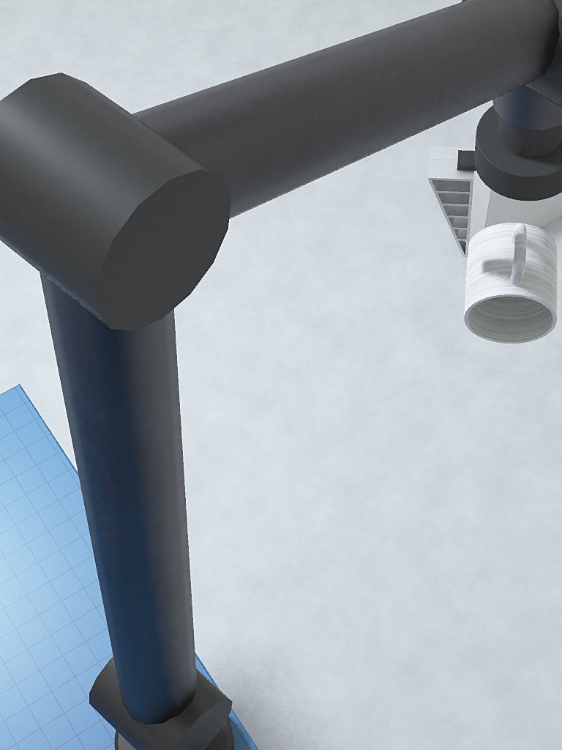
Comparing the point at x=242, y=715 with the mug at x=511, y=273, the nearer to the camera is the mug at x=511, y=273.
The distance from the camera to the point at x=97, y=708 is 101cm.
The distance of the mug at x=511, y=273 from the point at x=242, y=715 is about 97cm.
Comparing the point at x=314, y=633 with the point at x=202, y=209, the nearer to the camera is the point at x=202, y=209.
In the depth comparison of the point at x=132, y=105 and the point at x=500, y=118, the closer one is the point at x=500, y=118.
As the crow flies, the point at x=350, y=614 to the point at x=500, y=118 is 110cm.
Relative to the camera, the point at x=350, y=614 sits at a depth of 185cm.
